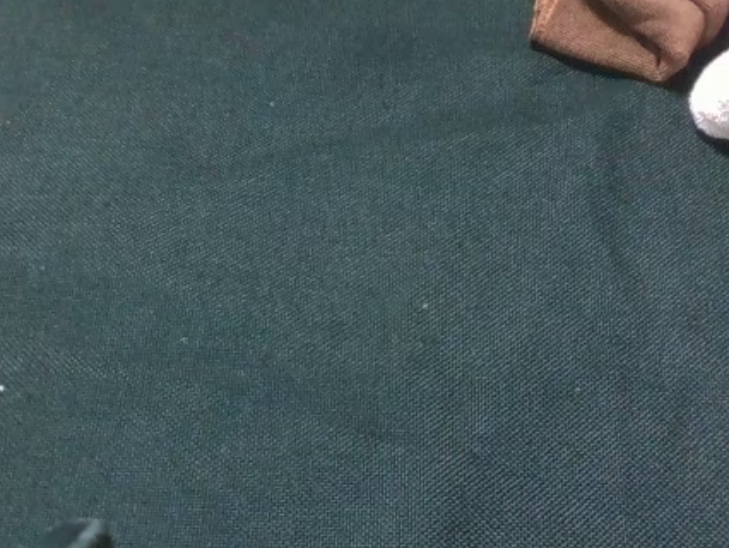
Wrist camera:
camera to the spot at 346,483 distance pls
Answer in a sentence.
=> The spot at 346,483 sits about 37.8 cm away.
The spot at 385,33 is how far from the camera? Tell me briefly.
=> 51.7 cm, roughly.
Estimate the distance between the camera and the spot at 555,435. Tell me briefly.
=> Maybe 39.3 cm.
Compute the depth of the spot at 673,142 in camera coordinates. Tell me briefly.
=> Roughly 48.0 cm from the viewpoint.
